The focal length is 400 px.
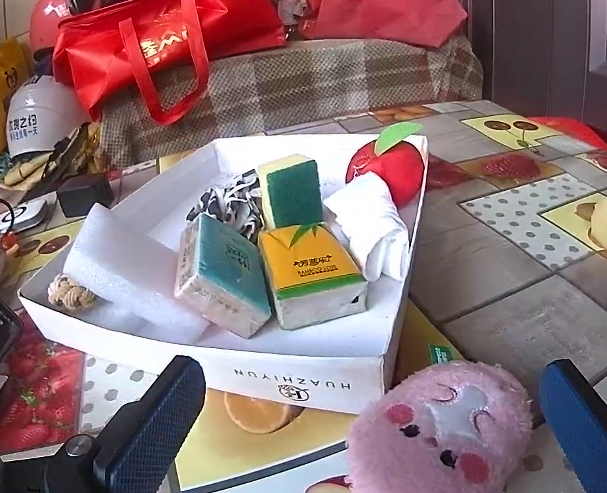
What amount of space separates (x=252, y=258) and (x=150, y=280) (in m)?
0.069

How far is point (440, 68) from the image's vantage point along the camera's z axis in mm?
676

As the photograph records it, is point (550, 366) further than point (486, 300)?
No

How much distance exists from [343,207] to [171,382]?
8.22 inches

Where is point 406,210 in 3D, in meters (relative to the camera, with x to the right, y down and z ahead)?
(0.084, -0.030, 0.324)

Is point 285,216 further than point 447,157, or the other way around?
point 447,157

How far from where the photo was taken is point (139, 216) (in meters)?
0.358

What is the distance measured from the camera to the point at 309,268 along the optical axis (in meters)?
0.232

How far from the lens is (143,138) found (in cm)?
67.1

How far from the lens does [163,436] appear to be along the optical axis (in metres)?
0.086

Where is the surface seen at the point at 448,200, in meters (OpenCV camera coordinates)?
(0.132, -0.042, 0.351)

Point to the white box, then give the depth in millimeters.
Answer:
[297, 385], 171 millimeters

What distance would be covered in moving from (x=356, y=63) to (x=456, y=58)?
197 millimetres

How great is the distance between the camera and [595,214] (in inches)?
10.36

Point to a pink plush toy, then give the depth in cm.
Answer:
(436, 454), 11.4 cm

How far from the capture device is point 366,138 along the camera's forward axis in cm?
40.8

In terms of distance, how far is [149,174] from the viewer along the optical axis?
51.4 centimetres

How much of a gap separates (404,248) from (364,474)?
0.148 meters

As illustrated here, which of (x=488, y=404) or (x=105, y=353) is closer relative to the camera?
(x=488, y=404)
